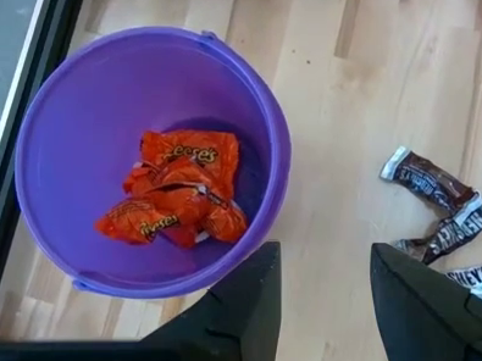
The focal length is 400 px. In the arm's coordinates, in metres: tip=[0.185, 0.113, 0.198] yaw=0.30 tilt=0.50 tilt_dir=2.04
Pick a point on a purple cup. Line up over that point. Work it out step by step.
Purple cup: at (81, 150)
Going straight down, the gripper lands at: (329, 251)
Offset right in the image ≈ -0.158 m
Offset up in the image ≈ 0.066 m
Image right, in the arm's axes = (cos(yaw), sin(yaw)) = (cos(0.30), sin(0.30)) = (0.955, 0.296)
Image up, in the arm's axes = (-sin(yaw), cos(yaw)) = (-0.296, 0.955)
Move = offset right × image right + offset up × image up = -0.158 × (0.955, 0.296) + 0.066 × (-0.296, 0.955) = (-0.170, 0.016) m
Goal = tip + move = (0.185, 0.113) + (-0.170, 0.016) = (0.015, 0.129) m
Distance to move = √((-0.170)² + 0.016²) = 0.171 m
Lined up before the move (within 0.02 m)? 0.171 ≥ 0.02, so no
